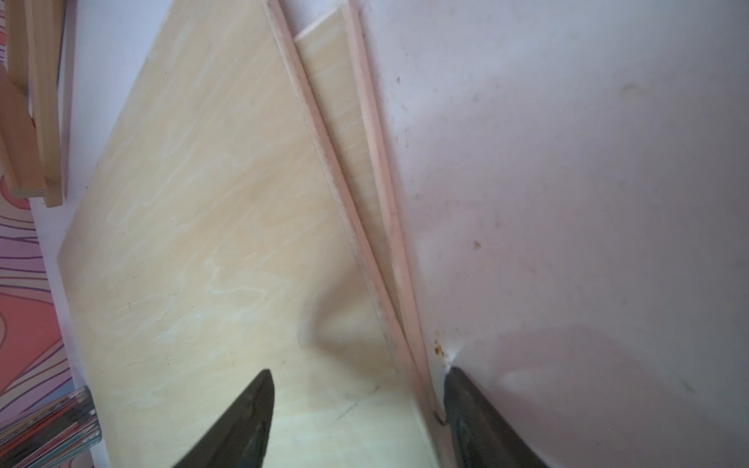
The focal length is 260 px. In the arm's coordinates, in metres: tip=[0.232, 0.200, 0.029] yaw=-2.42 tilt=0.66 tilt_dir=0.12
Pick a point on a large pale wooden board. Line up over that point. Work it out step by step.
Large pale wooden board: pixel (212, 277)
Where the gripper would land: (374, 371)
Error right in the picture ≈ -0.097 m
Error up in the picture ≈ 0.021 m
Picture right, in the arm's axes = (cos(yaw), sin(yaw)) = (cos(-2.42), sin(-2.42)) = (-0.751, -0.661)
Picture up, in the arm's axes = (-sin(yaw), cos(yaw)) = (0.661, -0.751)
Move = error right · picture right + error up · picture up = -0.097 · (-0.751, -0.661) + 0.021 · (0.661, -0.751) = (0.087, 0.048) m
Goal = tip + move = (0.232, 0.200) + (0.087, 0.048) = (0.319, 0.248) m
Length of the move = √(0.087² + 0.048²) = 0.099 m
Already lined up (within 0.02 m)? 0.099 ≥ 0.02, so no
